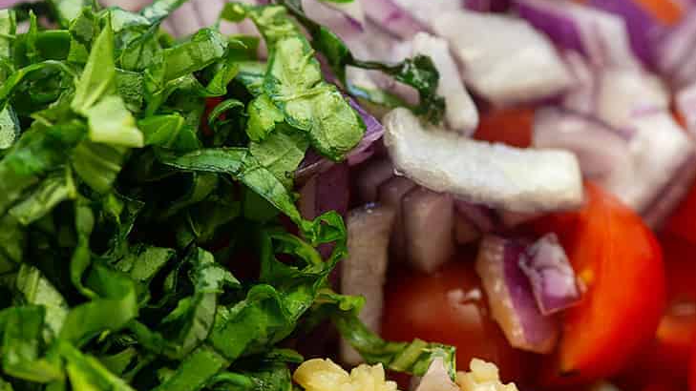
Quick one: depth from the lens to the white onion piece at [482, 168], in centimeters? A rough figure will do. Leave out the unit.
28

